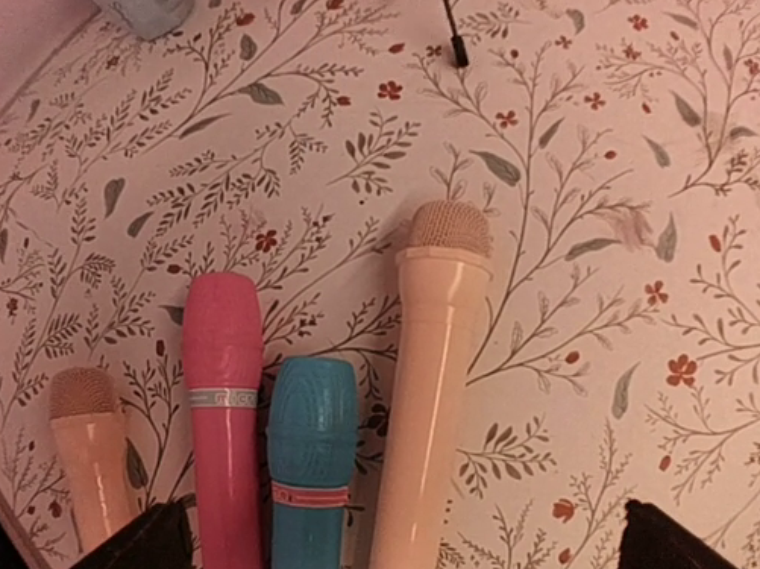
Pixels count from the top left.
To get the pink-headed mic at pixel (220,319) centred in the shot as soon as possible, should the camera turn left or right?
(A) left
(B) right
A
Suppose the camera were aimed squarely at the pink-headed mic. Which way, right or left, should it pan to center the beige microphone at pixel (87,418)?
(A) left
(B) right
A
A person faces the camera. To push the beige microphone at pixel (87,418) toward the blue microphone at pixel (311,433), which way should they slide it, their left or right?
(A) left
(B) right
A
